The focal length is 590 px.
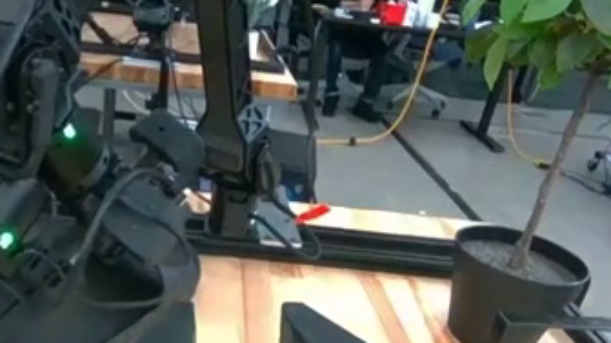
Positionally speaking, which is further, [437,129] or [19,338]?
[437,129]

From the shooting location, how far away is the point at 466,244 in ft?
2.099

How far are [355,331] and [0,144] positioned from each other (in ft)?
1.315

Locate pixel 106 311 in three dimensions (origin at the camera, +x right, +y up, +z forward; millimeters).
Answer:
(-180, -127, 509)

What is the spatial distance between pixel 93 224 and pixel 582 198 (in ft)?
13.370

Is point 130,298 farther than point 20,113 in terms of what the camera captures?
Yes

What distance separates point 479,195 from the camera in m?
3.751

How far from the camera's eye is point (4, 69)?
0.316 meters

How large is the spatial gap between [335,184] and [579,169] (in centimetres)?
203.4

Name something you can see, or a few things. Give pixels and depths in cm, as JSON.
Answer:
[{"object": "black slide", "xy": [93, 305], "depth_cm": 51.3}]

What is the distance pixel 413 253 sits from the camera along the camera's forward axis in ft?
2.533

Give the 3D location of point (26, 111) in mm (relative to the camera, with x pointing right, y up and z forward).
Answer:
(-162, 36, 328)

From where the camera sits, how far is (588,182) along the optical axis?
170.34 inches

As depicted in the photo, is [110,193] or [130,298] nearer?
[110,193]

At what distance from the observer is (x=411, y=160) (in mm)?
4190

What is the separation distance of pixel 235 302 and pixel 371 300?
15.5cm

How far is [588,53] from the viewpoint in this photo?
0.455 meters

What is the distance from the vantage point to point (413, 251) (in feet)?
2.550
